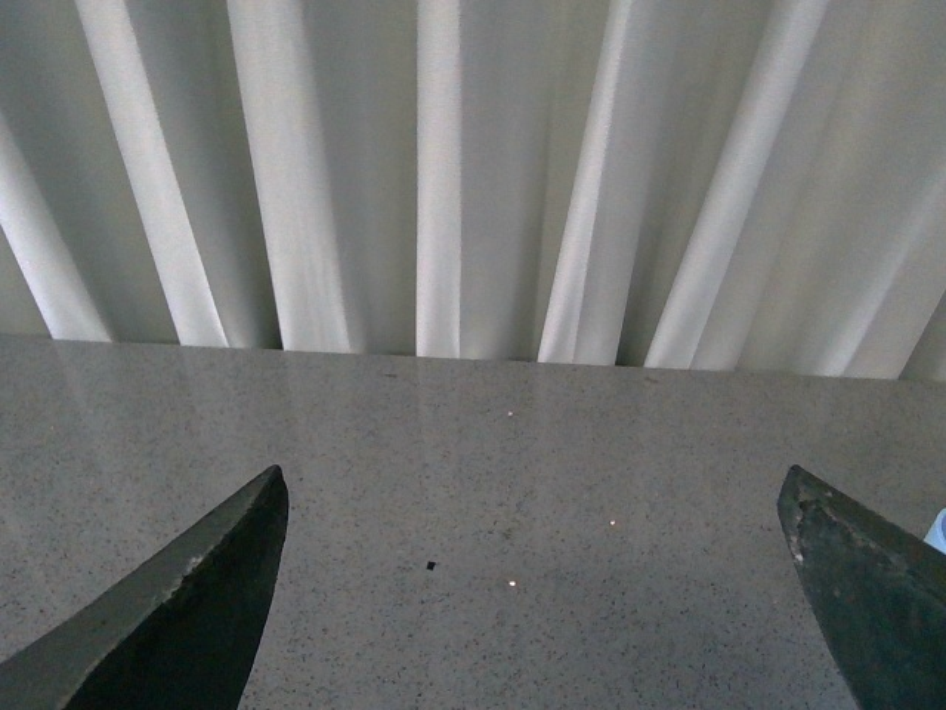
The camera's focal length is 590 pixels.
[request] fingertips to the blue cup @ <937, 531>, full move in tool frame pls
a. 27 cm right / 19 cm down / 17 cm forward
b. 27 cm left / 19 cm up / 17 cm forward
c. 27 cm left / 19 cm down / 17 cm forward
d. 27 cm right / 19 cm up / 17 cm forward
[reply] a.
